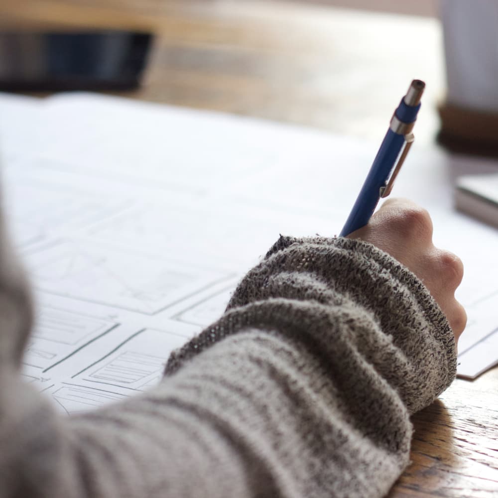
Comparing how far the pen clip at [398, 166] and pixel [283, 375] are from the camera, the nearer is pixel [283, 375].
The distance between the lens and the blue pen at [386, 159] is 525mm.
The range from the camera to pixel [252, 232] is 754mm.
The distance between the lens and the pen barrel at [374, 182] is 531mm.
The camera is separated from pixel [268, 359] by 442mm.
Pixel [36, 228] has a depth from the camera of 762mm.
From the pen barrel at [374, 182] to pixel [36, 228] it is 315mm.
